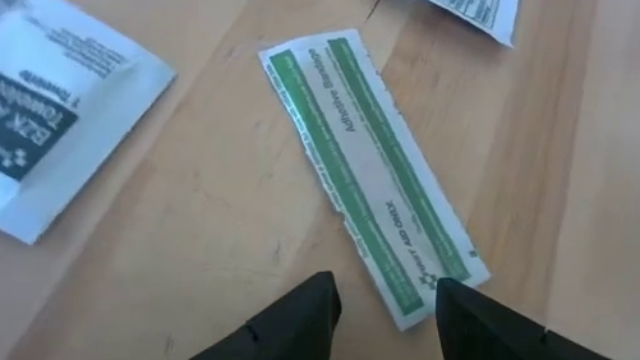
Query: If someone viewed this photo upside down, would the white packet located at (22,110) look higher than the green-bordered strip to them?
[a] yes
[b] no
Result: b
Query: If the arm carries something sideways from the green-bordered strip to the white packet located at (22,110), which direction does it move across the picture, left or right?
[a] left
[b] right
Result: a
Query: Which side of the green-bordered strip needs a block so the white packet located at (22,110) can't slide sideways into it, right or left, from the camera's view?
[a] right
[b] left
Result: b
